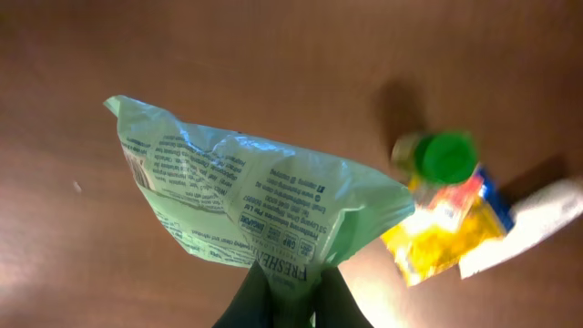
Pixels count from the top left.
**Would a 100 mm slot accommodate the green-lidded jar at (438,155) widthwise?
A. No
B. Yes**
B.

**The green-lidded jar at (438,155) — depth?
A. 96 mm
B. 332 mm
C. 179 mm**
B.

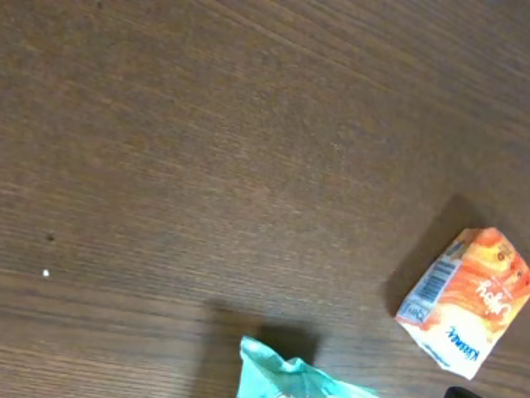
**Would a 100 mm slot accommodate the packet at (474,290) widthwise?
A. Yes
B. No**
A.

**The packet at (474,290) — depth?
A. 127 mm
B. 63 mm
C. 257 mm
D. 31 mm**
C.

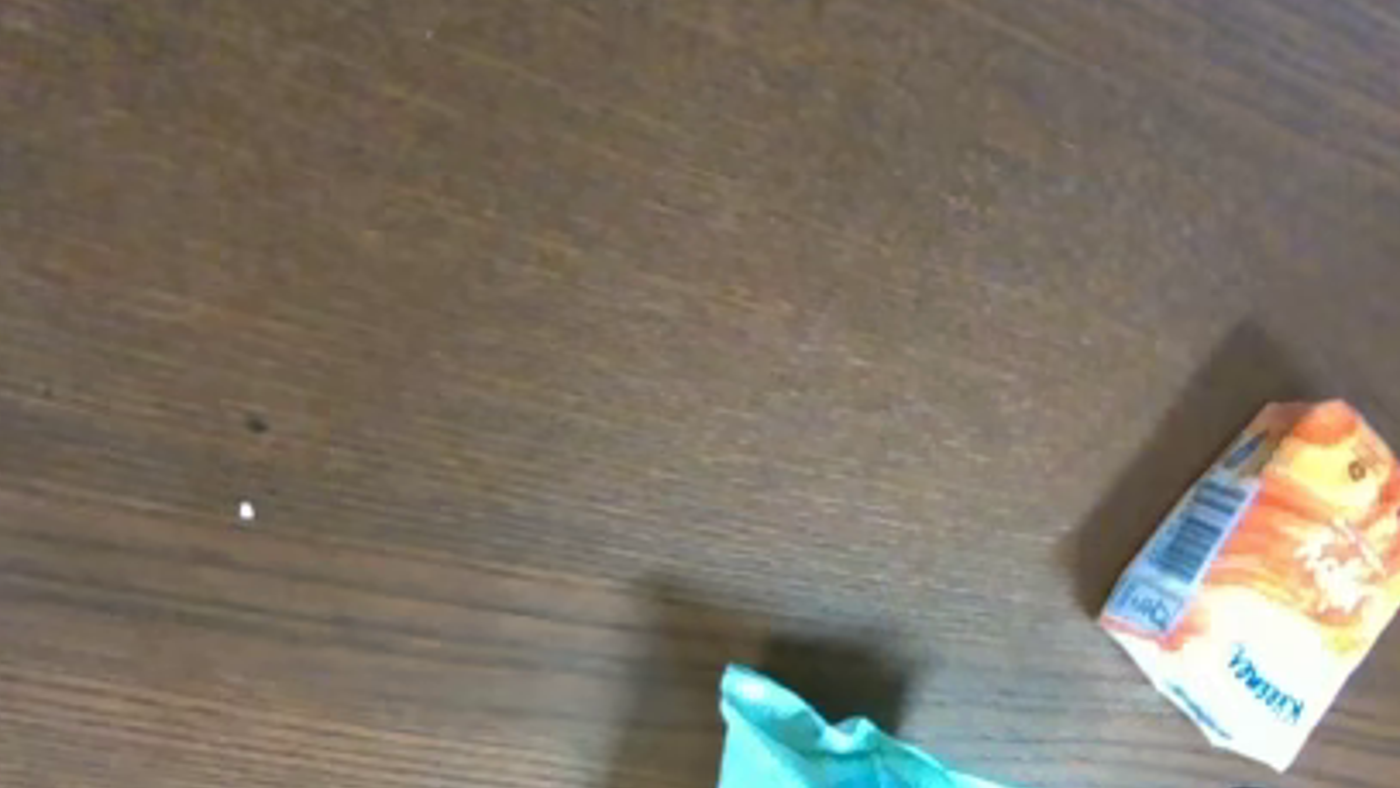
**The packet at (1267,583) — depth?
A. 547 mm
B. 256 mm
C. 120 mm
D. 1167 mm**
B.

